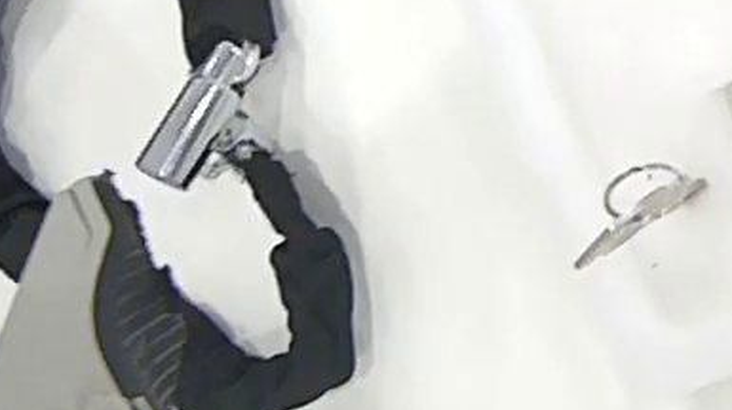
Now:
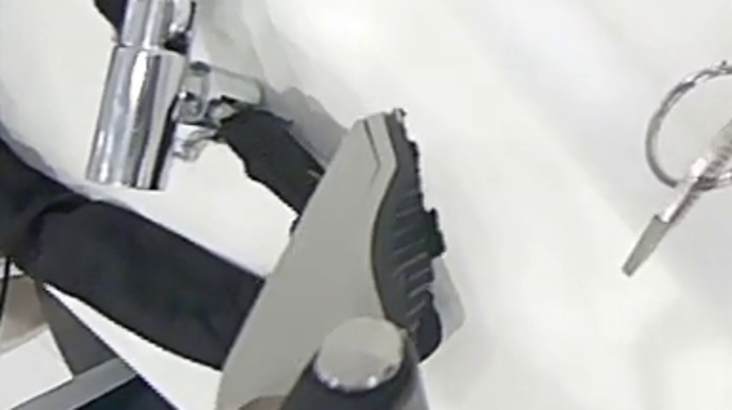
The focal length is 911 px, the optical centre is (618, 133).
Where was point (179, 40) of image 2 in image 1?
[239, 88]
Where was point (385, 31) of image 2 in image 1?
[393, 123]
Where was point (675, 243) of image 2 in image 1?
[564, 327]
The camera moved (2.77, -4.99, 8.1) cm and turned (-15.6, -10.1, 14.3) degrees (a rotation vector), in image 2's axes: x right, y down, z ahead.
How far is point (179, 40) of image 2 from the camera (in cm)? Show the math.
Same point in image 1: (239, 88)
Lens distortion: small
With the camera's turn undone = (239, 88) rotated by (15.6, 10.1, -14.3) degrees = (375, -82)
Parallax in x = 375 - 179 = 196 px
Pixels from centre = 375 - 618 = -243 px
Depth = (focal length * move right - pixels from centre * move ahead) / parallax = (911 * 2.77 - (-243) * 8.1) / 196 = (2523.47 - (-1968.3)) / 196 = 4491.77 / 196 = 22.9 cm
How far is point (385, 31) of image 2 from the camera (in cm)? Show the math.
Same point in image 1: (393, 123)
Lens distortion: small
With the camera's turn undone = (393, 123) rotated by (15.6, 10.1, -14.3) degrees = (526, -89)
Parallax in x = 526 - 385 = 141 px
Pixels from centre = 526 - 618 = -92 px
Depth = (focal length * move right - pixels from centre * move ahead) / parallax = (911 * 2.77 - (-92) * 8.1) / 141 = (2523.47 - (-745.2)) / 141 = 3268.67 / 141 = 23.2 cm
